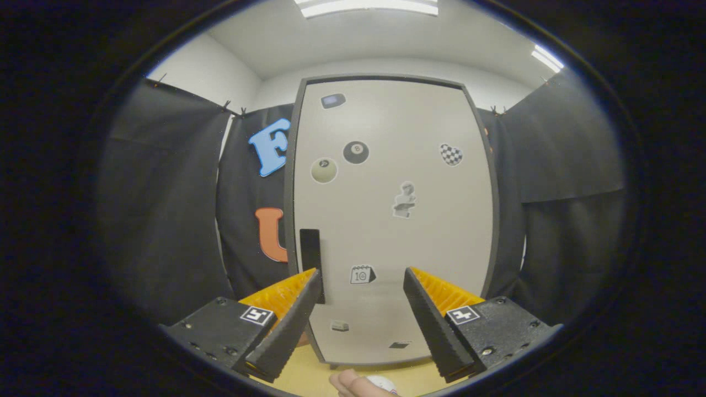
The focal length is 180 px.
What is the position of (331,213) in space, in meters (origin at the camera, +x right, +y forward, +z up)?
(-0.043, 0.287, -0.015)

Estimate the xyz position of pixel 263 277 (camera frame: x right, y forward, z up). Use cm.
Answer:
(-49.8, 78.9, -43.5)

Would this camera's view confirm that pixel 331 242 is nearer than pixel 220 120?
Yes

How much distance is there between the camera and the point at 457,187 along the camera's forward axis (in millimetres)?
283

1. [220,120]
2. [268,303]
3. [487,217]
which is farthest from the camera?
[220,120]

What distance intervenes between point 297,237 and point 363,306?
0.18m

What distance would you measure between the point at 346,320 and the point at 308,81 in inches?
23.21

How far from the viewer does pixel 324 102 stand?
0.30m

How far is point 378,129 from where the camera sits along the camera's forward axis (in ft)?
0.96

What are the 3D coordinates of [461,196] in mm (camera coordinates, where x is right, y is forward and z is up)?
(181, 282, 18)

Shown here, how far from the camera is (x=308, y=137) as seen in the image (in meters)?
0.30

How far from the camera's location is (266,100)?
1521mm

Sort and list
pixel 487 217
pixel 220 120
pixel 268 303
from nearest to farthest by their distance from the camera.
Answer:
pixel 268 303
pixel 487 217
pixel 220 120

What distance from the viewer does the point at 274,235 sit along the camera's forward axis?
0.80m

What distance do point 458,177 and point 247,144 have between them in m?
1.10

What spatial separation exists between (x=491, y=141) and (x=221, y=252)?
1794mm

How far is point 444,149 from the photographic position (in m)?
0.29

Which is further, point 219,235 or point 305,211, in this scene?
point 219,235

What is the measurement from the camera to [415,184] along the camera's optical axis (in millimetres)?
285

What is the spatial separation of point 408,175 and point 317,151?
0.16m

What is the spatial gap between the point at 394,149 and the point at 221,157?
108.7 cm

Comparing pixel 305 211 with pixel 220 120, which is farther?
pixel 220 120

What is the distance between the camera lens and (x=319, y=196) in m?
0.29
